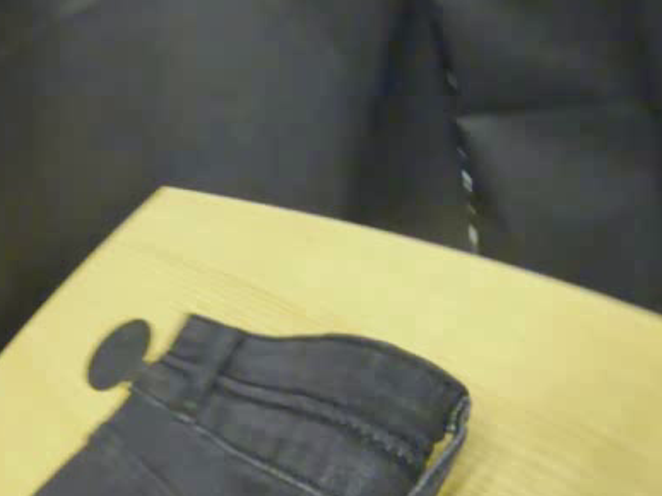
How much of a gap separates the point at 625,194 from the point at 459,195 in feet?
0.829

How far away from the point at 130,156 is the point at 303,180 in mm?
200

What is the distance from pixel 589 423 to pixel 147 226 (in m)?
0.400

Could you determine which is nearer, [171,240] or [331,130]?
[171,240]

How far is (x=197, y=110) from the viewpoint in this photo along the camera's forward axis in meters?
0.539

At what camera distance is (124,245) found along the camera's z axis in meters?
0.460

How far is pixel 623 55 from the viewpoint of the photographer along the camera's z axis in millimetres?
584

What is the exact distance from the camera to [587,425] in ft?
0.569

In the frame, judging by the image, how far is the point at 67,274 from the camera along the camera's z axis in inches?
19.09

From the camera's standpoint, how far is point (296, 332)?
278 mm

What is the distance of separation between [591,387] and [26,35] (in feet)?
1.661

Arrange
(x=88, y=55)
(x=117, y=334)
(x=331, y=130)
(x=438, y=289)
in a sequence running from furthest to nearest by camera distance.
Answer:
(x=331, y=130) > (x=88, y=55) > (x=117, y=334) > (x=438, y=289)

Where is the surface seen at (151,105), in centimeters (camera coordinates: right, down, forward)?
(-16.8, -16.9, 50.9)

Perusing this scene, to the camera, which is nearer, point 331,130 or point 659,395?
point 659,395

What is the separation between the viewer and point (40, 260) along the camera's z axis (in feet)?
1.516

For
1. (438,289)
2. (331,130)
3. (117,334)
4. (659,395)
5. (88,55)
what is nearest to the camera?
(659,395)

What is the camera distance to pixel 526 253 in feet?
2.735

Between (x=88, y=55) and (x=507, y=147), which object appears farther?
(x=507, y=147)

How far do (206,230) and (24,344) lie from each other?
0.637 ft

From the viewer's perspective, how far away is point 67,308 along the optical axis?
1.381 ft

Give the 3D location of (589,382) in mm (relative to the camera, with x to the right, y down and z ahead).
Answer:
(99, 51, 187)

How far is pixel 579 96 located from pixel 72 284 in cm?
64.3

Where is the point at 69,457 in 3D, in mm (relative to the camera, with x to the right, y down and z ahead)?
(-149, 128, 263)
